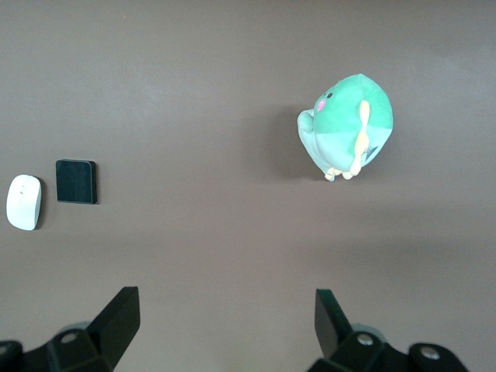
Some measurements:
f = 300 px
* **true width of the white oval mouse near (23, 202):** 2.5 inches
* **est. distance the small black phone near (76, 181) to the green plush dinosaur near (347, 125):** 20.1 inches
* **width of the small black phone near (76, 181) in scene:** 3.0 inches
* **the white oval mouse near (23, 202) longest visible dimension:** 4.4 inches
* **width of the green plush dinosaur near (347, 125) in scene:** 4.3 inches
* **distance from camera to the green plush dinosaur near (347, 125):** 14.9 inches
